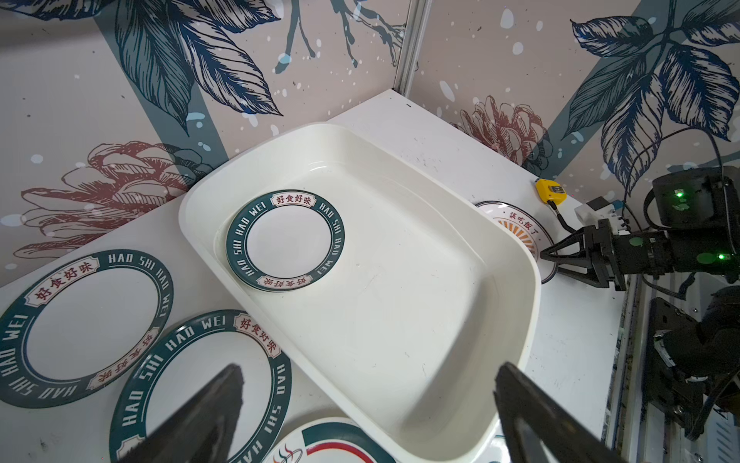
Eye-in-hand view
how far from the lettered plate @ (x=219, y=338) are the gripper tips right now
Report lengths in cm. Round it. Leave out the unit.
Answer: 32
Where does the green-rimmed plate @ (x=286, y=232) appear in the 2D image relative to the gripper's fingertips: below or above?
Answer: above
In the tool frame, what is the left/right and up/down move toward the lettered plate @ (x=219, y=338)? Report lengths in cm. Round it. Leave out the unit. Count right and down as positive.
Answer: (-19, 19)
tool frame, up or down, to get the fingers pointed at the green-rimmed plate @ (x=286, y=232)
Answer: down
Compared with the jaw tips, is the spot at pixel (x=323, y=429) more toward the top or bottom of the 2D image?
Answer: bottom
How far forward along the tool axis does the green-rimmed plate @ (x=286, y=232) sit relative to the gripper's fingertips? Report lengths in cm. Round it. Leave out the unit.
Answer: 32
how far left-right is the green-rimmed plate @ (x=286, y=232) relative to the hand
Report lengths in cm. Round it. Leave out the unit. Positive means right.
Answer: -13
